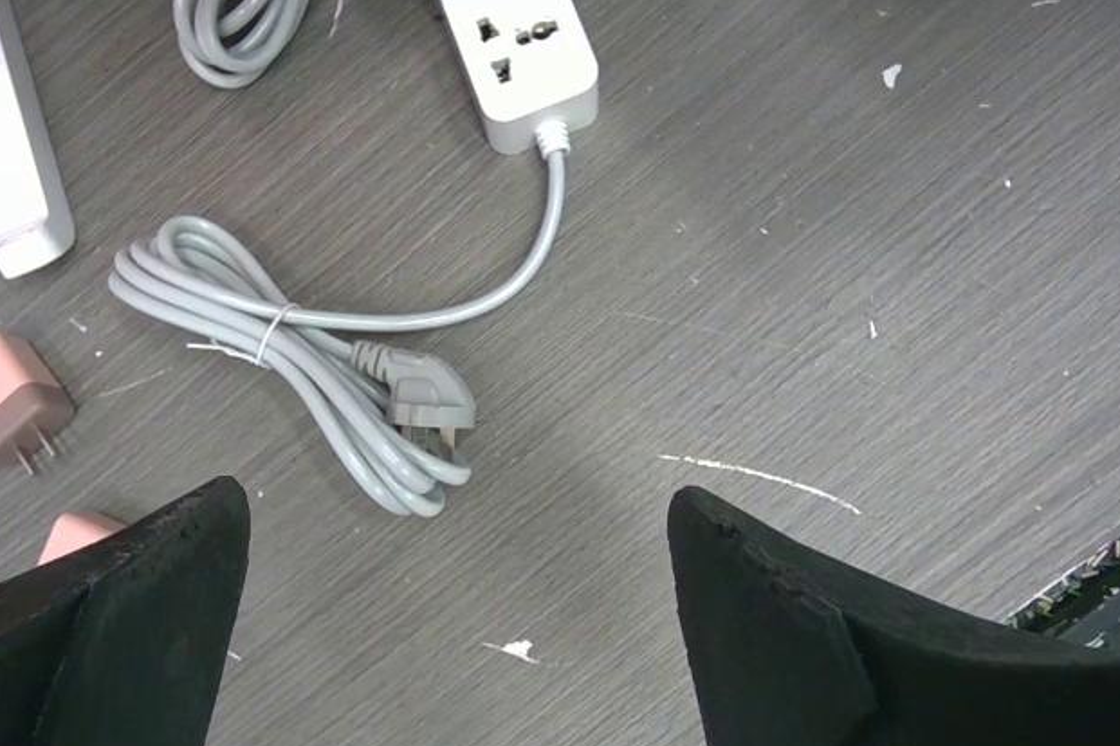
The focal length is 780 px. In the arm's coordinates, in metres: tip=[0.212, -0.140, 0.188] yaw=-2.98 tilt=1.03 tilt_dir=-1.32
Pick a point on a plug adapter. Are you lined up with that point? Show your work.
Plug adapter: pixel (509, 8)
Spot straight below the gripper: (524, 508)
Offset right in the image ≈ 0.000 m
Offset up in the image ≈ 0.198 m
Image right, in the arm's axes = (cos(yaw), sin(yaw)) = (cos(-2.98), sin(-2.98)) = (-0.987, -0.161)
Image up, in the arm's axes = (-sin(yaw), cos(yaw)) = (0.161, -0.987)
Move = offset right × image right + offset up × image up = 0.000 × (-0.987, -0.161) + 0.198 × (0.161, -0.987) = (0.032, -0.195) m
Target = tip + move = (0.212, -0.140) + (0.032, -0.195) = (0.244, -0.335) m
Length of the move = √(0.032² + (-0.195)²) = 0.198 m
Lined up (within 0.02 m)? 0.198 ≥ 0.02, so no
